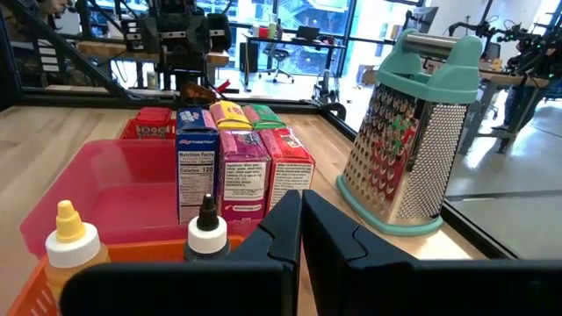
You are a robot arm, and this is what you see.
Q1. What's the camera's distance to pixel (500, 158)?
A1. roughly 2.997 m

Q2. I'm trying to figure out if the orange basket located at (142, 253) or pixel (15, 273) is closer to the camera. Which?
A2. the orange basket located at (142, 253)

Q3. Tell me which of pixel (187, 28) and pixel (545, 205) sits nearer to the lens.
A3. pixel (187, 28)

Q4. At what distance from the camera does pixel (420, 141) appear?
A4. roughly 0.333 m

Q5. What's the depth to pixel (377, 240)?
A5. roughly 0.068 m

Q6. Estimate the camera's range to pixel (108, 78).
A6. roughly 0.653 m

Q7. From pixel (420, 141), how far is pixel (187, 28)?
A7. roughly 0.416 m

